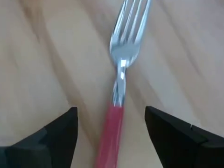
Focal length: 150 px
Give the straight-line distance between the fork at (118, 88) and the tool tip.
23 millimeters
